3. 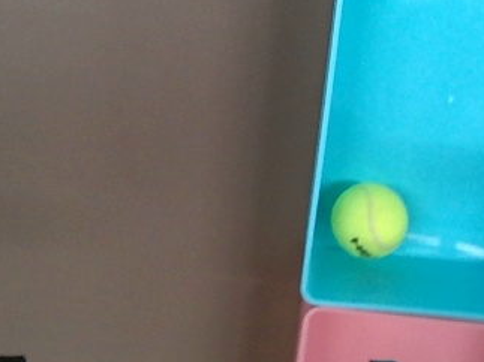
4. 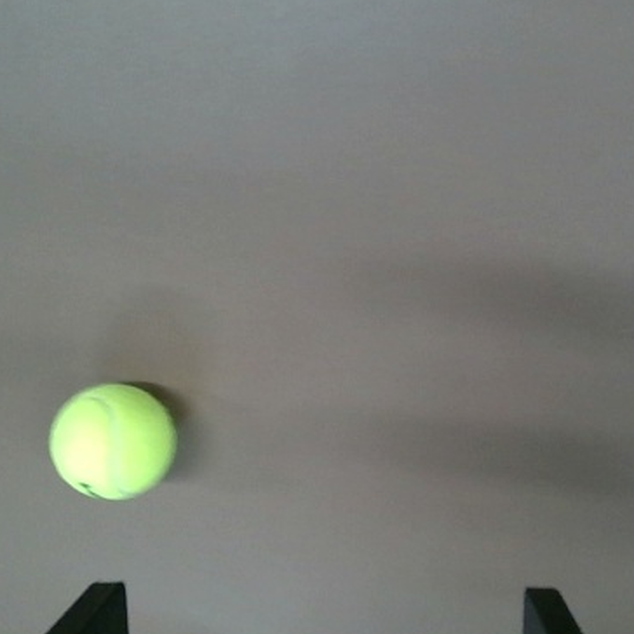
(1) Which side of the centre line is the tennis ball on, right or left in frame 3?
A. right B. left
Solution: A. right
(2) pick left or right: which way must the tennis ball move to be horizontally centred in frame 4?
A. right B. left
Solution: A. right
